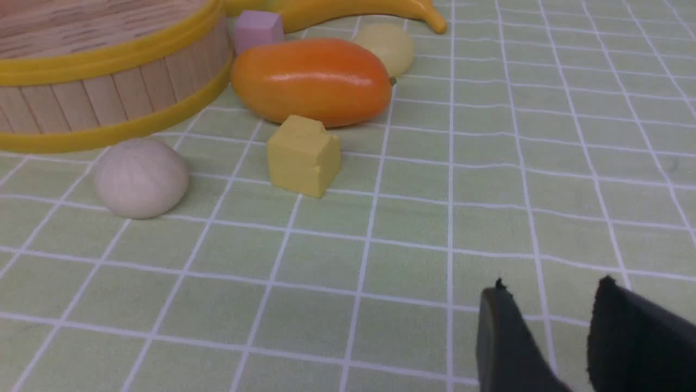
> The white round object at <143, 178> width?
about 2.0 inches
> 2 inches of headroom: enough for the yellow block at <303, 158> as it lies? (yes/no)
yes
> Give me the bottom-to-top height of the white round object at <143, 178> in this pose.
about 1.4 inches
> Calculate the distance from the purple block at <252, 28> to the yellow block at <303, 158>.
about 6.8 inches
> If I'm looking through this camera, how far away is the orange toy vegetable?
about 13.1 inches
